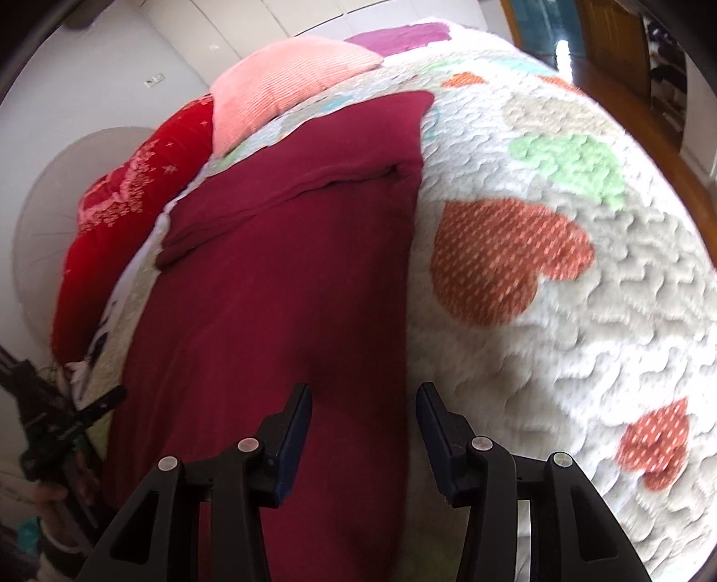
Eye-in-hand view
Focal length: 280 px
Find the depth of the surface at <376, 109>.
238 mm or so.
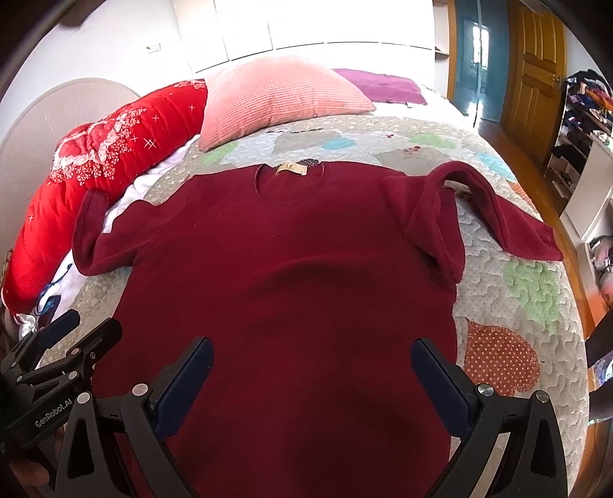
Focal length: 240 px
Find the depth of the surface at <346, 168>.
309 mm or so.
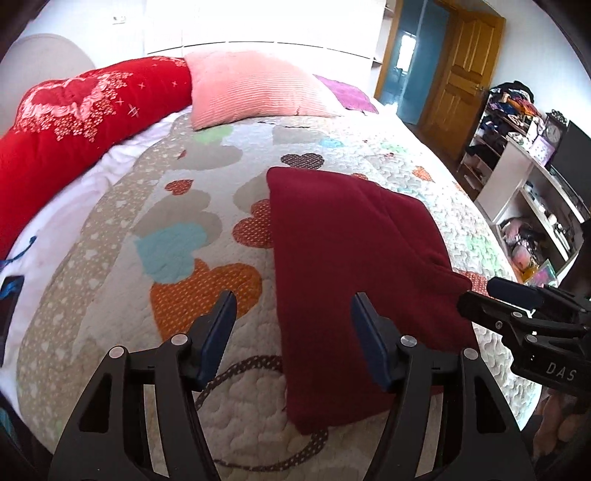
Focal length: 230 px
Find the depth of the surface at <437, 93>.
2089 mm or so.
